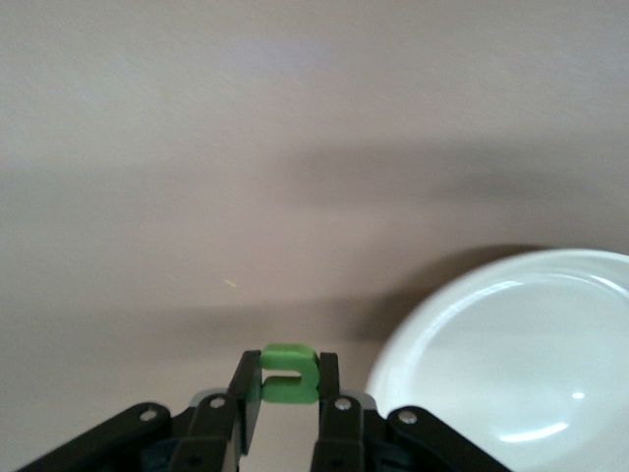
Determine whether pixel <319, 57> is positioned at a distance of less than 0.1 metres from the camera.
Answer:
No.
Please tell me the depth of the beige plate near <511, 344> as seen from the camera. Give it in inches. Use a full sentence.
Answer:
The z-distance from the camera to the beige plate near <511, 344> is 8.7 inches.
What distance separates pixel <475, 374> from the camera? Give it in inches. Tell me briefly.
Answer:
The distance from the camera to pixel <475, 374> is 8.9 inches.
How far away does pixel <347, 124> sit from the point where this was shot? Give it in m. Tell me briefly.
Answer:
The z-distance from the camera to pixel <347, 124> is 0.192 metres.
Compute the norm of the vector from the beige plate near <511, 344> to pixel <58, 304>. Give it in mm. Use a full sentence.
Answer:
In the real scene, the beige plate near <511, 344> and pixel <58, 304> are separated by 266 millimetres, point to point.
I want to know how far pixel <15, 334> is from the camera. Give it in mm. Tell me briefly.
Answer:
Pixel <15, 334> is at a depth of 227 millimetres.
